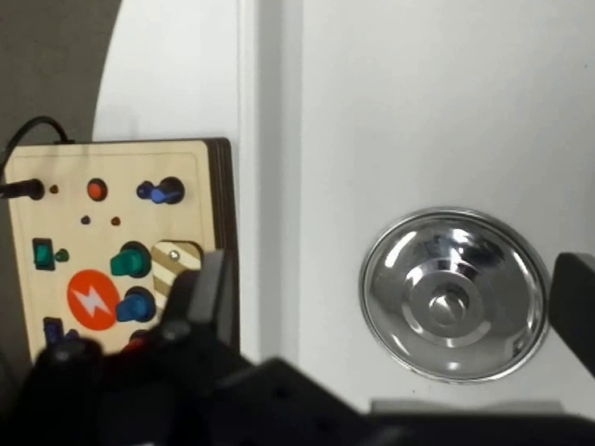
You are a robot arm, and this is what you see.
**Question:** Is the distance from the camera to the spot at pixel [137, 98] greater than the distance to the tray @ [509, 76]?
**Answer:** yep

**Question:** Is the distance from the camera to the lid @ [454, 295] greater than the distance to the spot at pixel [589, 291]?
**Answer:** yep

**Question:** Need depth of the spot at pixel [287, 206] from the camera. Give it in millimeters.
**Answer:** Depth: 331 mm.

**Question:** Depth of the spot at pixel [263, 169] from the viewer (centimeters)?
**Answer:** The camera is 31.5 cm from the spot at pixel [263, 169].

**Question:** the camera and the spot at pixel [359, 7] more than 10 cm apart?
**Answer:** yep

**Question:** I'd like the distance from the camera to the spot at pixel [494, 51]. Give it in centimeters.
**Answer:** Approximately 27.4 cm.

